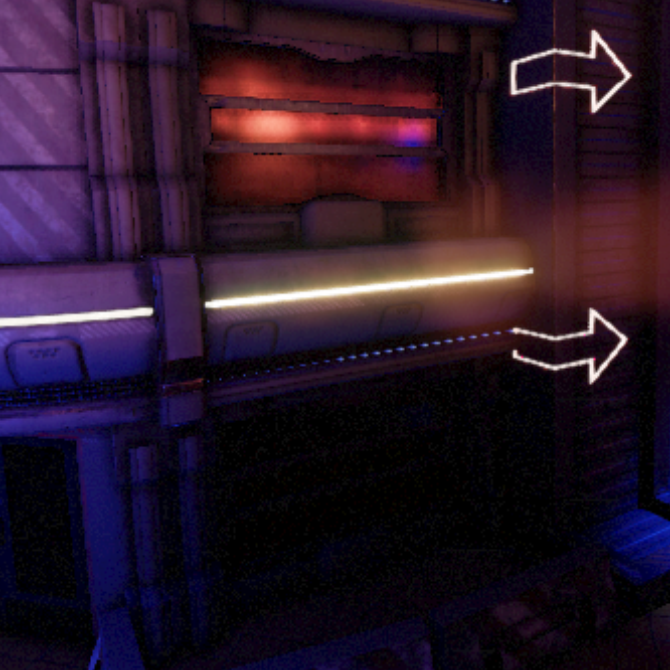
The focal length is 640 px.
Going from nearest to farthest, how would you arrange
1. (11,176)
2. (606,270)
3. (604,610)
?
(11,176) → (604,610) → (606,270)

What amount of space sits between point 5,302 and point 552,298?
20.9 feet

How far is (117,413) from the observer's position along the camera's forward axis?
23.5 feet

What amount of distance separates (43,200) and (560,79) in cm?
635

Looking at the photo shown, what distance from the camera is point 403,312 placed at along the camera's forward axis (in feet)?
26.3

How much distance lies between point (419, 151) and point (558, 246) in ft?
7.90

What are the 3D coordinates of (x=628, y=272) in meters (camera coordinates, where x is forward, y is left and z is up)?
(9.29, -4.52, 0.99)

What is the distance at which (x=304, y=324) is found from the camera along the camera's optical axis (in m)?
7.49

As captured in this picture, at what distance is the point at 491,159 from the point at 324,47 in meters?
2.87

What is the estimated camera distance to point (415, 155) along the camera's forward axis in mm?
8981

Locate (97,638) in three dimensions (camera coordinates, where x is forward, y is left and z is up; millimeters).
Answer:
(8508, 2724, -3532)

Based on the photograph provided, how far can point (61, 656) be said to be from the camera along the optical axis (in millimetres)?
8540

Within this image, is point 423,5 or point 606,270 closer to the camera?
point 423,5

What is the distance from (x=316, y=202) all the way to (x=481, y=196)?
251 centimetres

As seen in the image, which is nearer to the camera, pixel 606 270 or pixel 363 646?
pixel 363 646

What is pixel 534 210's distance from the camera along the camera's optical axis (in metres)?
8.58

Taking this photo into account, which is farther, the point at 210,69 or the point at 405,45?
the point at 405,45

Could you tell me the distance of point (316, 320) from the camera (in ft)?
24.7

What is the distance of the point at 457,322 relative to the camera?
8583 millimetres

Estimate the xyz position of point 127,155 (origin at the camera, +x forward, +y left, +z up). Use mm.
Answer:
(7172, 2181, 1985)

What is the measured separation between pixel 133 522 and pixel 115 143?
167 inches

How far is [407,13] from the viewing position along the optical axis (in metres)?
7.99

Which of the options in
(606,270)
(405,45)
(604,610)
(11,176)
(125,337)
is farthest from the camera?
(606,270)
